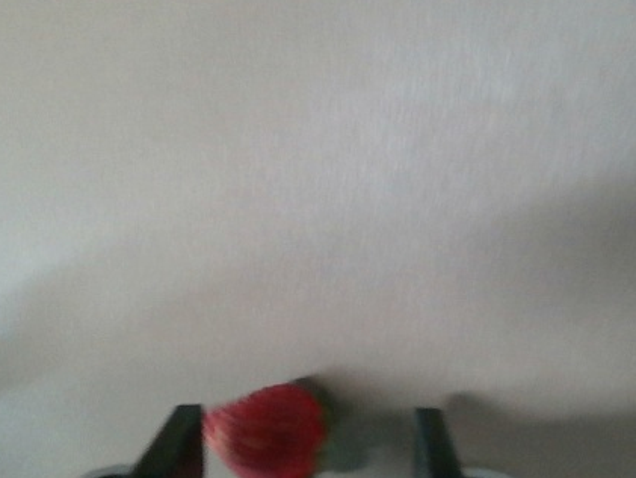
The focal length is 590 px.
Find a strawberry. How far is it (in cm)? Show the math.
Location: (271, 436)
Edges: (225, 462), (330, 420)
Size in pixels = √((330 − 225)² + (462 − 420)²) = 113 px
Real size ≈ 3.1 cm
Depth = focal length × real size ÷ size in pixels = 590 × 3.1 ÷ 113 = 16.2 cm
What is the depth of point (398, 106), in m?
0.16
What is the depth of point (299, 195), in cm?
17.5
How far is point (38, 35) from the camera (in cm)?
21.4
